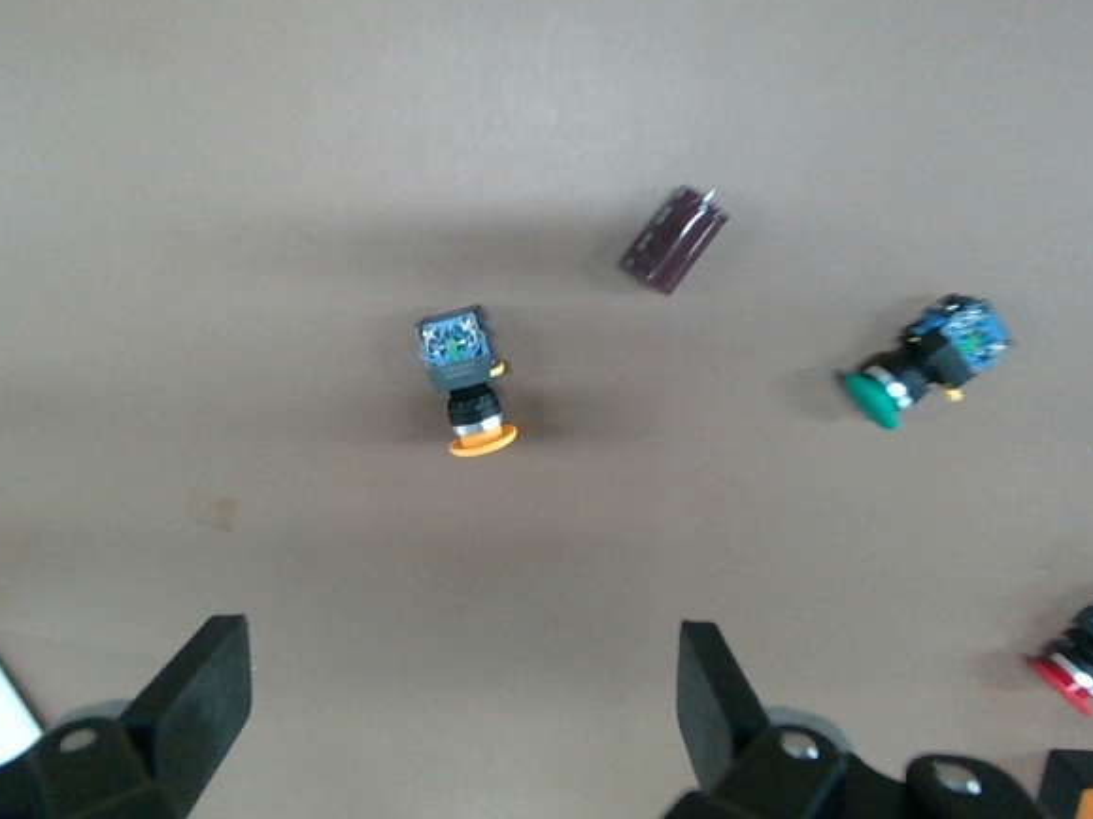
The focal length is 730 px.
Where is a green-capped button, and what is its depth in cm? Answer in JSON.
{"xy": [908, 368], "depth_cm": 38.8}
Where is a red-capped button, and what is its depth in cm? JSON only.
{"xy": [1080, 642], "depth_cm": 44.0}
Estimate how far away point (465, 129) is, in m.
0.387
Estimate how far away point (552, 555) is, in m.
0.450
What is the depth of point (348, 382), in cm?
42.6
